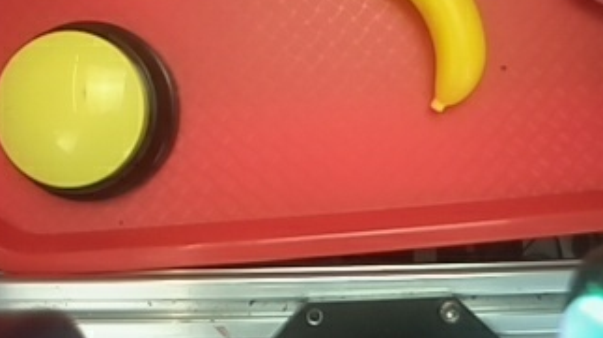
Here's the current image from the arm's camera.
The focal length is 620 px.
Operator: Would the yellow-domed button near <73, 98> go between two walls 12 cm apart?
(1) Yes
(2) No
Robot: 1
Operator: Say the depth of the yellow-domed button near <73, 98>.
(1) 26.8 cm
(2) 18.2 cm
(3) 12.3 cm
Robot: 1
